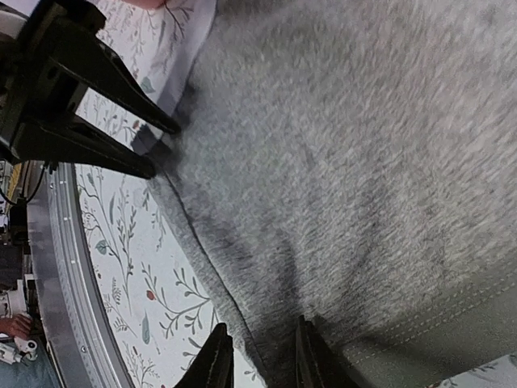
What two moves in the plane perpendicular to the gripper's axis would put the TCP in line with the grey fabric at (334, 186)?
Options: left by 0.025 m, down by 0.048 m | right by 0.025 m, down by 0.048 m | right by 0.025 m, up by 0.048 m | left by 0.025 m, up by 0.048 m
right by 0.025 m, up by 0.048 m
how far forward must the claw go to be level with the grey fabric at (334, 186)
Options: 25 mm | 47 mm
25 mm
